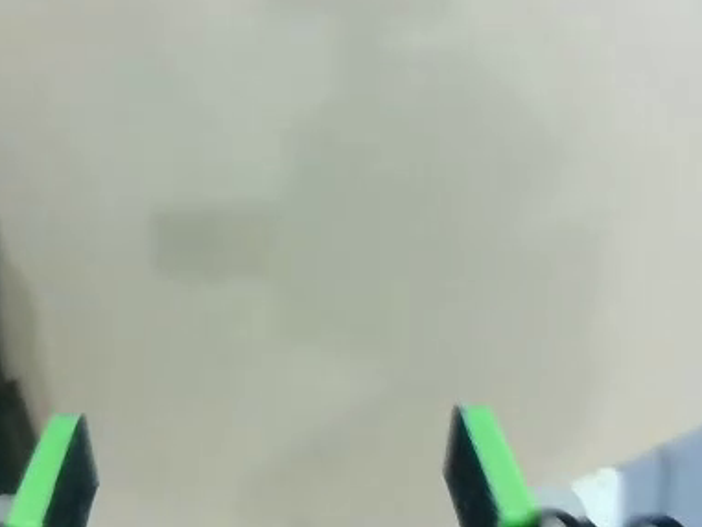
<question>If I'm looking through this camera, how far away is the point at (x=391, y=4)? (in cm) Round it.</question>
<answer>I'd estimate 30 cm.</answer>
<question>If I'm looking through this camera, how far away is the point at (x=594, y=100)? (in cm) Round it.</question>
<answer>I'd estimate 33 cm.</answer>
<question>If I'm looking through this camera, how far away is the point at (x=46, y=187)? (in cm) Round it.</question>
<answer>I'd estimate 29 cm.</answer>
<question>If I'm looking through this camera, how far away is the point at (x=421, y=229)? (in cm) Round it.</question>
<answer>I'd estimate 33 cm.</answer>
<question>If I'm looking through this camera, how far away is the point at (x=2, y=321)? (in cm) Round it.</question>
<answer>I'd estimate 30 cm.</answer>
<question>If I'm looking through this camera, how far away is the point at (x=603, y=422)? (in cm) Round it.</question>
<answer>I'd estimate 38 cm.</answer>
